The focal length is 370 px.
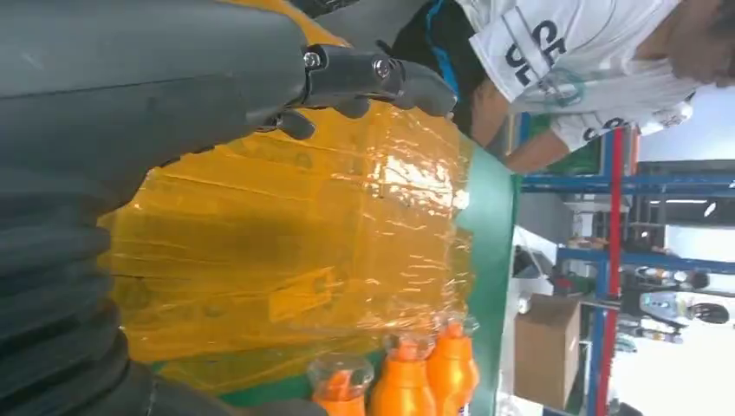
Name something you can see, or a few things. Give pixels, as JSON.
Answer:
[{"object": "sheet", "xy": [287, 252]}]

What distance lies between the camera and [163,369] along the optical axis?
24.5cm

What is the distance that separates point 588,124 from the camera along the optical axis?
36.17 inches

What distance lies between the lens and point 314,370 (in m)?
0.349
